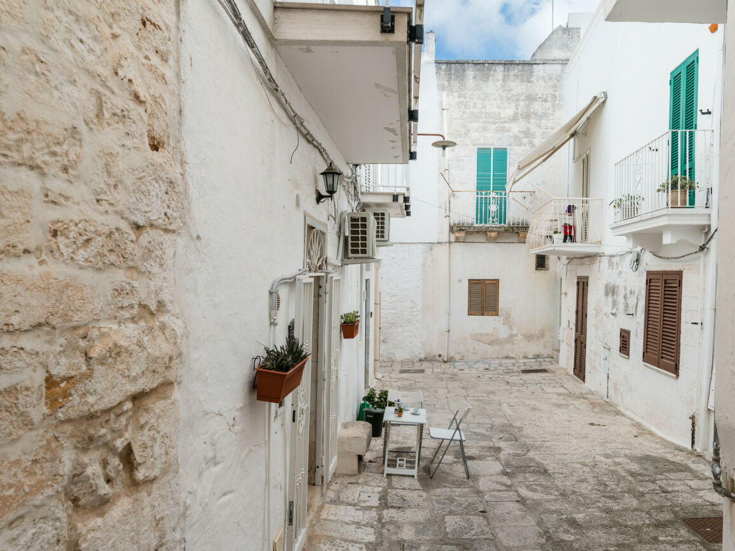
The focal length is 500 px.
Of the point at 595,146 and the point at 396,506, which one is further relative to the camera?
the point at 595,146

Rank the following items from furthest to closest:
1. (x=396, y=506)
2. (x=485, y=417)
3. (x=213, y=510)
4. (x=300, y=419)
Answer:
(x=485, y=417) → (x=396, y=506) → (x=300, y=419) → (x=213, y=510)

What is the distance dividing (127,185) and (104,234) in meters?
0.21

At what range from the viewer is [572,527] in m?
5.09

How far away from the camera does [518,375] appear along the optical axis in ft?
43.0

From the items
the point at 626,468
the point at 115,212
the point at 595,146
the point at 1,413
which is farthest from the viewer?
the point at 595,146

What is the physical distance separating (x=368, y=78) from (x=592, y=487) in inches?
213

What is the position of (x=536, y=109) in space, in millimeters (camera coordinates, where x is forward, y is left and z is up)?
(15407, -5268, 5168)

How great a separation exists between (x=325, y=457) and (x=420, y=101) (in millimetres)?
12777

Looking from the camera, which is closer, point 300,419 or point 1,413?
point 1,413

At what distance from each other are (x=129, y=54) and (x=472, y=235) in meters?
14.2

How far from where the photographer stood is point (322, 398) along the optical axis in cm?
546

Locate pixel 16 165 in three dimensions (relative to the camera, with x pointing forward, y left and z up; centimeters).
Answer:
(126, 89, 28)

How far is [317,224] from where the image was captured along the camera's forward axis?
5.13 metres

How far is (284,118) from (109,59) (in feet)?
7.12

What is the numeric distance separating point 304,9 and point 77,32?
2228 mm

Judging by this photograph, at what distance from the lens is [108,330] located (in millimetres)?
1635

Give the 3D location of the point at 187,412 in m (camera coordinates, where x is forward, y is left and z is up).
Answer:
(2.21, 0.80, -0.61)

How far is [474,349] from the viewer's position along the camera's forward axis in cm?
1525

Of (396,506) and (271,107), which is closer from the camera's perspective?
(271,107)

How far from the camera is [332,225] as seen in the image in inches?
245

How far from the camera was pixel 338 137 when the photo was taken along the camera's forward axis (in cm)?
617

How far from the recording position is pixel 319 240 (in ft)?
17.7
